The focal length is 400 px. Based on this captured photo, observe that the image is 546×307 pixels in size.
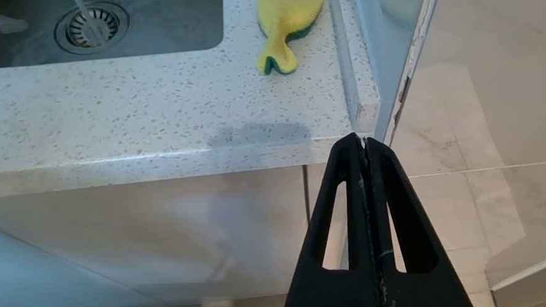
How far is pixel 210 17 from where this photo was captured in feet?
2.285

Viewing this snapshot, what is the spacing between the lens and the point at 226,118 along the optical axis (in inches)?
12.89

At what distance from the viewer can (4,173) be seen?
0.322 metres

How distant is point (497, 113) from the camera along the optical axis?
259 mm

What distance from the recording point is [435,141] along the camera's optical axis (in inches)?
11.54

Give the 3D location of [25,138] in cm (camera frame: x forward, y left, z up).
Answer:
(33.1, 18.7, 1.1)

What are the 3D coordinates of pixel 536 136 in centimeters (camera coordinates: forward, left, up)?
(29.0, -20.4, 1.4)

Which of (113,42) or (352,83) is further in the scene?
(113,42)

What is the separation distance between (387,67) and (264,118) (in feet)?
0.364

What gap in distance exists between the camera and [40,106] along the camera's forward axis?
34.4 centimetres

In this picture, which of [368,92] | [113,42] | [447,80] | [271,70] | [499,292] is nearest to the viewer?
[447,80]

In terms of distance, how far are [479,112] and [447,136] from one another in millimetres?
34

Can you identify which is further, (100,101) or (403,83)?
(100,101)

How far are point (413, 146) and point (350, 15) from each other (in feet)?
0.383

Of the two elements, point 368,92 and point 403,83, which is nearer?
point 403,83

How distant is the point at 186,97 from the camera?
34.0cm

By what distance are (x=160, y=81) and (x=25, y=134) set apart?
0.107m

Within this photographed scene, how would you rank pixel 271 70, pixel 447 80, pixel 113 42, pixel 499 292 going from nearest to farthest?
pixel 447 80 < pixel 271 70 < pixel 113 42 < pixel 499 292

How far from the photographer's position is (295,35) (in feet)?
1.178

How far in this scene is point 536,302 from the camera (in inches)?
32.69

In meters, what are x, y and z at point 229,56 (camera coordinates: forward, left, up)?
(0.357, 0.036, 0.083)

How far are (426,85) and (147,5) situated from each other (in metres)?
0.613

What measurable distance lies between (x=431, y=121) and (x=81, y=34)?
62.5cm
